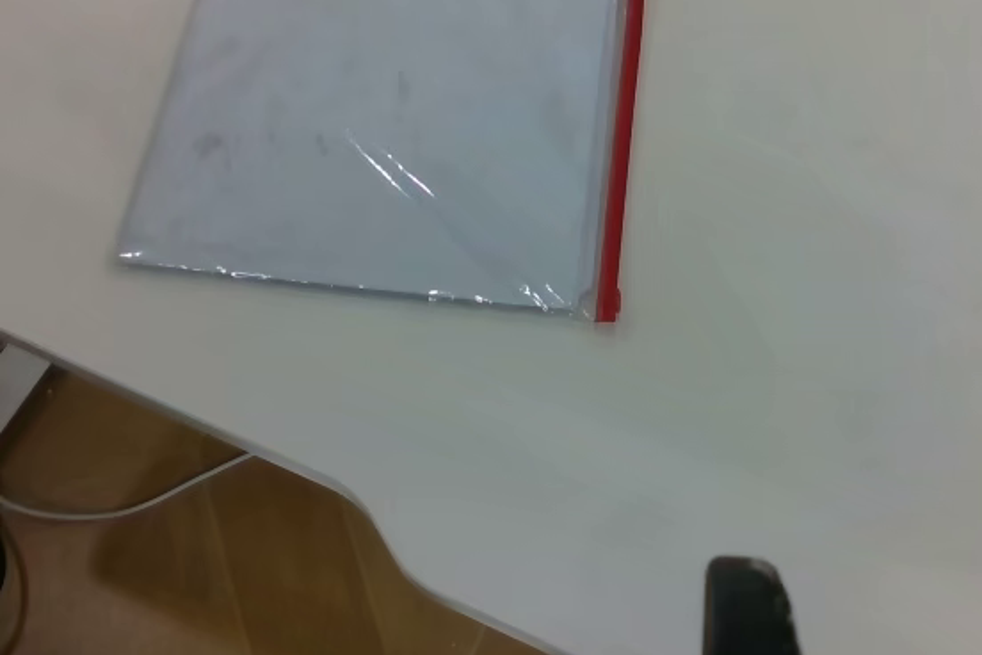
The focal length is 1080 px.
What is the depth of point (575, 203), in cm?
52.6
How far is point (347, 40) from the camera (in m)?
0.56
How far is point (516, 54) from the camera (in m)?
0.56
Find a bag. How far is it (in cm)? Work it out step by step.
Pixel: (411, 98)
Endpoints: (172, 72), (620, 112)
Size in pixels = sqrt((620 - 172)^2 + (112 - 72)^2) = 450 px
Real size ≈ 22.7 cm
Depth = focal length * real size / size in pixels = 1080 * 22.7 / 450 = 54.5 cm
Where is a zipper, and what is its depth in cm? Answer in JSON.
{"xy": [621, 114], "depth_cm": 54.5}
